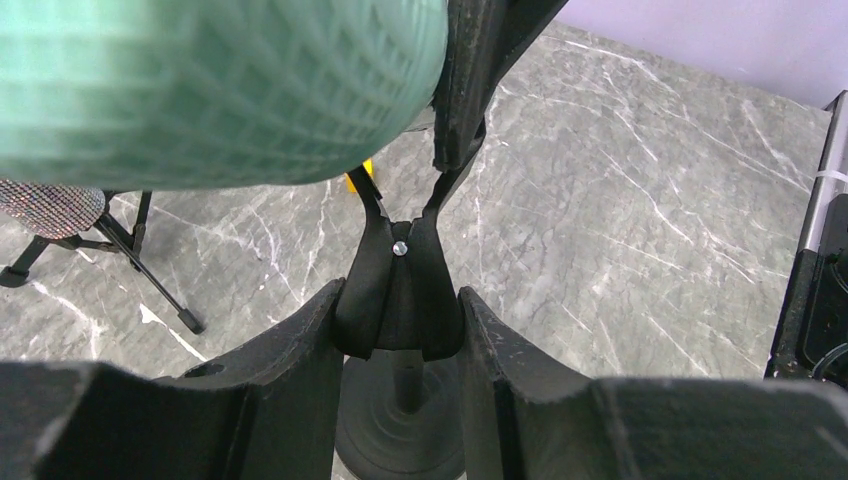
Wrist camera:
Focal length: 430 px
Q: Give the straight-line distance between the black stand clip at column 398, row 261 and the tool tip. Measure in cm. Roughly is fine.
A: 3 centimeters
